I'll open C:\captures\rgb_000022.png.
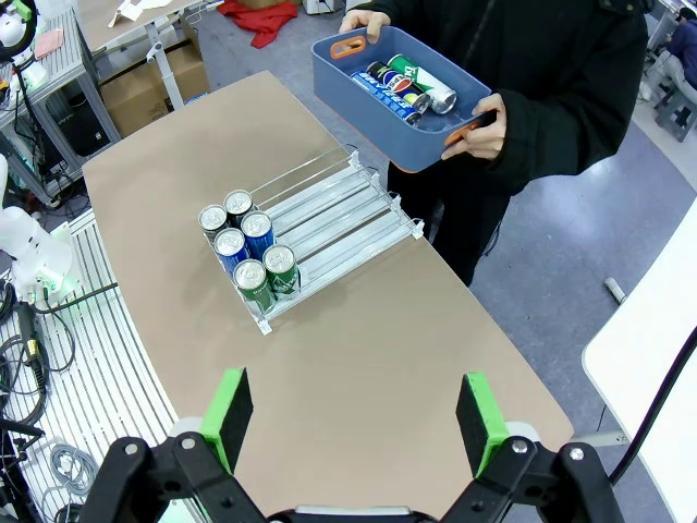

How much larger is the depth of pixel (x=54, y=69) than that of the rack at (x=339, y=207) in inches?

18.0 inches

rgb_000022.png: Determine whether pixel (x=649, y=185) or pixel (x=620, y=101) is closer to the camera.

pixel (x=620, y=101)

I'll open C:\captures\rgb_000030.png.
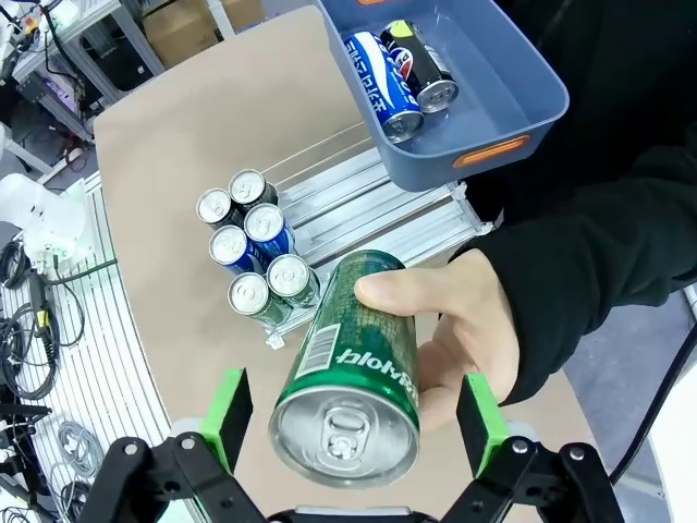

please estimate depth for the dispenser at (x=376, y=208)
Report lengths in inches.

24.4 inches

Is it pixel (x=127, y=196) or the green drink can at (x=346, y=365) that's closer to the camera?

the green drink can at (x=346, y=365)

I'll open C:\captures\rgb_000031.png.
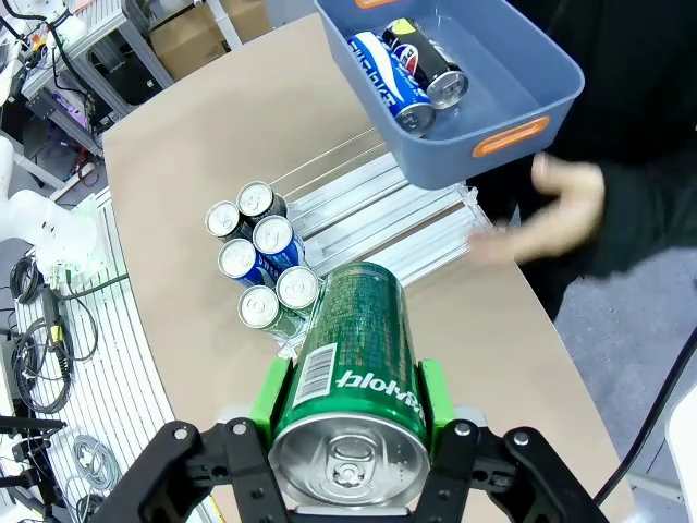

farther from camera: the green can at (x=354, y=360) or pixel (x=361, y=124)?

pixel (x=361, y=124)

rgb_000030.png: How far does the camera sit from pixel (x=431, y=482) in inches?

20.2 inches

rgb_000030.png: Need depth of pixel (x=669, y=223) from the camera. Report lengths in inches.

9.8 inches

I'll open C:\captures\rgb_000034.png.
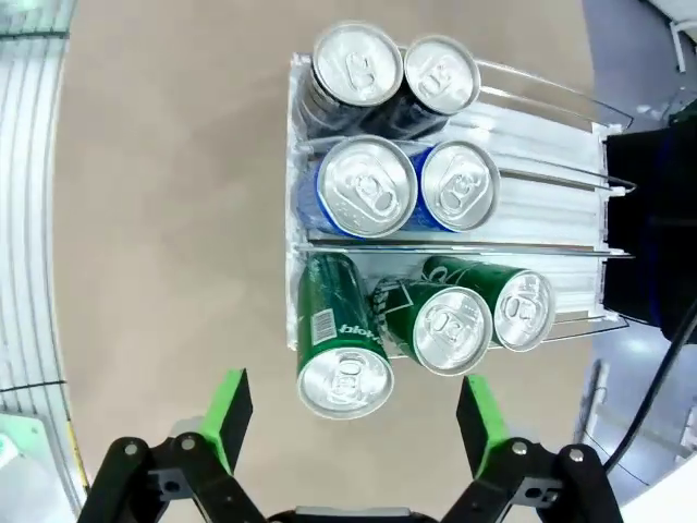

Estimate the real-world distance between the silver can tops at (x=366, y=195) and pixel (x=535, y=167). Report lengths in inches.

10.7 inches

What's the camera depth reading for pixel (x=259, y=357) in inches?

13.2 inches

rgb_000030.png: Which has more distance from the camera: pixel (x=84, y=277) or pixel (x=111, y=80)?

pixel (x=111, y=80)

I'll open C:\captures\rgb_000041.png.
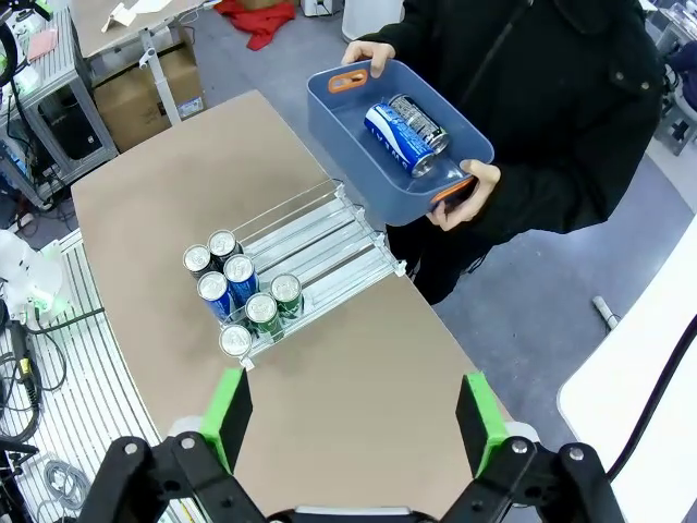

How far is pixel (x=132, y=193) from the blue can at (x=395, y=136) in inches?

26.2 inches

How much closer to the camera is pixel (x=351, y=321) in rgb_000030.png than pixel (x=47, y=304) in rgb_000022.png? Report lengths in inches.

24.6 inches

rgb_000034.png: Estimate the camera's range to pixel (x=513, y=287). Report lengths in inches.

8.8 inches

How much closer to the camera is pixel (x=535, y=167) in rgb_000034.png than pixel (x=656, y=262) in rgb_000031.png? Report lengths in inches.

39.4 inches

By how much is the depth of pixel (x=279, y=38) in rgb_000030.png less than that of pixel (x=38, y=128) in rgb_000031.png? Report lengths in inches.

41.0 inches

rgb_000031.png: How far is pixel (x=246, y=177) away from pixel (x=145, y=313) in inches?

12.1 inches

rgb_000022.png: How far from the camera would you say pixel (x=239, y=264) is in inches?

23.8 inches

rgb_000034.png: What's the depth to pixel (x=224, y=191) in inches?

12.2 inches

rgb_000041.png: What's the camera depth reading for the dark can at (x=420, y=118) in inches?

23.7 inches

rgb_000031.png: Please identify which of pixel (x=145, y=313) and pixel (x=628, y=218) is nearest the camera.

pixel (x=628, y=218)

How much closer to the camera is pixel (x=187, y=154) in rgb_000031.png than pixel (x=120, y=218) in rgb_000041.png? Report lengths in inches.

4.6 inches

